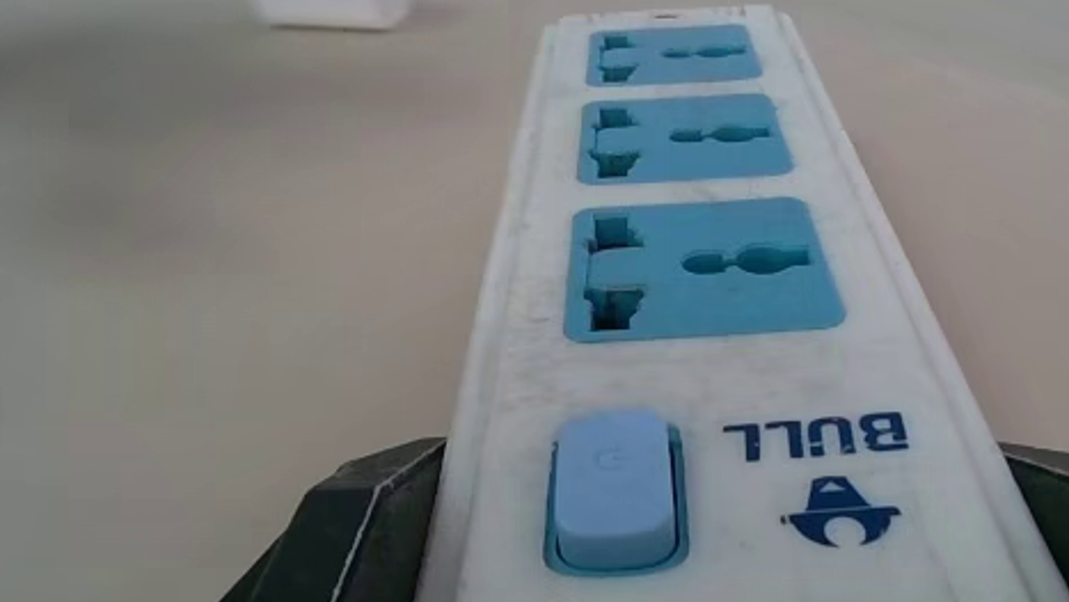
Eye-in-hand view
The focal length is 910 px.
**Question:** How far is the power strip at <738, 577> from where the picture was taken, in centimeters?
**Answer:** 7.4 centimeters.

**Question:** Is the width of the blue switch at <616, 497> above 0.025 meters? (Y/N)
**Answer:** N.

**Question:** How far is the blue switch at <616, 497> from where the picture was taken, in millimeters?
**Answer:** 77 millimeters.

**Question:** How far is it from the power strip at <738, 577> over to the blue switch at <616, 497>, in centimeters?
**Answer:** 1.2 centimeters.

